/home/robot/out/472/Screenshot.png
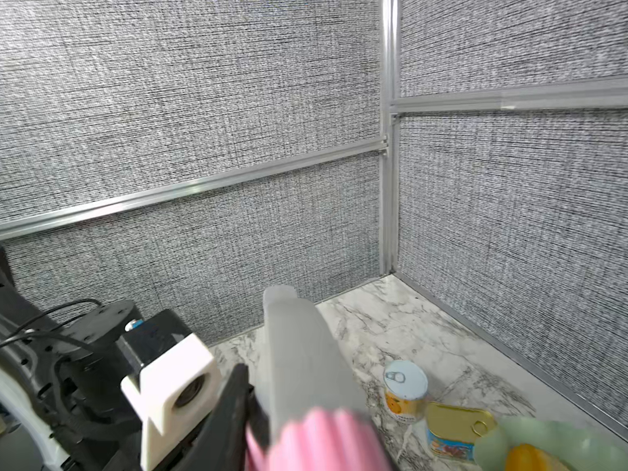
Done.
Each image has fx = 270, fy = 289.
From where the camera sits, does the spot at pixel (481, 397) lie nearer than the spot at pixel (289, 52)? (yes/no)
yes
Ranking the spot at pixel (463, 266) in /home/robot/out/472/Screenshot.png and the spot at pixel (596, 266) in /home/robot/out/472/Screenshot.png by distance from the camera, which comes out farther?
spot at pixel (463, 266) in /home/robot/out/472/Screenshot.png
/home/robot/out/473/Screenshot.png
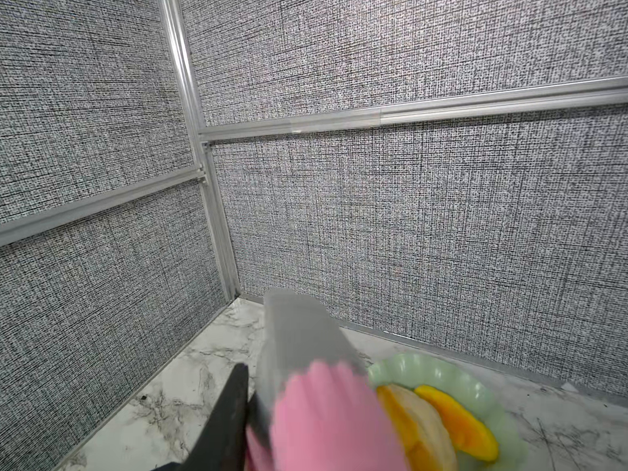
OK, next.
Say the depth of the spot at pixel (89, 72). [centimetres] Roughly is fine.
49
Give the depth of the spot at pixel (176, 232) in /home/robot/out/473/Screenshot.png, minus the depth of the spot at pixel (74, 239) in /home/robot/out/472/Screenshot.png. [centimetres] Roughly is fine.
15
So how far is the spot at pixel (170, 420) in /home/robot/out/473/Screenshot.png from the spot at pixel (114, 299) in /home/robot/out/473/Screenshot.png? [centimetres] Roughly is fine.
27
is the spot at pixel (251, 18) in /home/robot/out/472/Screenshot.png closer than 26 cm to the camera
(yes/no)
no
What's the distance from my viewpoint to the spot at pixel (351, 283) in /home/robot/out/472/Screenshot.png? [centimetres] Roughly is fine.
92
